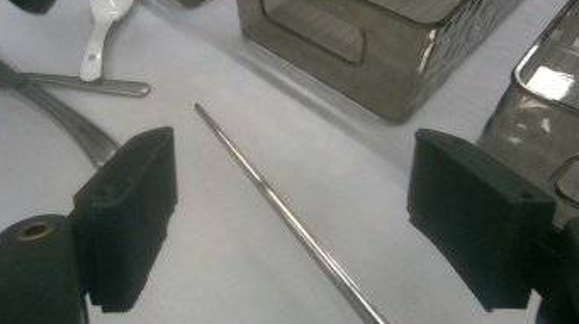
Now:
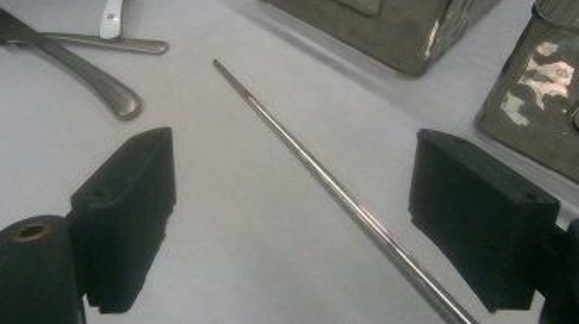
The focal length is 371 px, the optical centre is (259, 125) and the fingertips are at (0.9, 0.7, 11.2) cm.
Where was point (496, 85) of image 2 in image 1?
[481, 139]
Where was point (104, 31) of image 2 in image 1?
[85, 73]
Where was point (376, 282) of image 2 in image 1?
out of view
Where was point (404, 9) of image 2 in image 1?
[386, 59]
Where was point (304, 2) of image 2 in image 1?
[287, 43]
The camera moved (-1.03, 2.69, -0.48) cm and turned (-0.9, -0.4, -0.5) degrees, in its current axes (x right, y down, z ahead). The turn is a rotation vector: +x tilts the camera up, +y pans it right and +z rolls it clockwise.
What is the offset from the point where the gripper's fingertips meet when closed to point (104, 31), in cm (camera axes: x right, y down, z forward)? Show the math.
Match in image 1: (85, 73)
Lens distortion: small
With the camera's turn undone = (85, 73) rotated by (0.9, 0.4, 0.5) degrees = (88, 66)
Disparity in y = 66 − 31 = 35 px
Pixels from centre = 66 − 125 = -59 px
Depth = (focal length × move down − pixels from centre × move ahead) / disparity = (371 × 2.69 − (-59) × (-0.48)) / 35 = (997.99 − 28.32) / 35 = 969.67 / 35 = 27.7 cm
Right of the camera ≈ -11.7 cm
Down from the camera ≈ -7.1 cm
From the fingertips = (right, down, depth) − fingertips = (-11.7, -7.1, 27.7) − (0.9, 0.7, 11.2) = (-12.6, -7.8, 16.5) cm
Is that point where the fingertips would close? no
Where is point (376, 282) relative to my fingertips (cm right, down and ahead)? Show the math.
Match in image 1: out of view, so can't triangulate
Depth by eye ≈ 16.4 cm
Right of the camera = (x − centre x) × depth / focal length = (376 − 259) × 16.4 / 371 = 5.2 cm
Down from the camera = (y − centre y) × depth / focal length = (282 − 125) × 16.4 / 371 = 6.9 cm
From the fingertips = (right, down, depth) − fingertips = (5.2, 6.9, 16.4) − (0.9, 0.7, 11.2) = (4.3, 6.2, 5.2) cm
Is that point where the fingertips would close? no
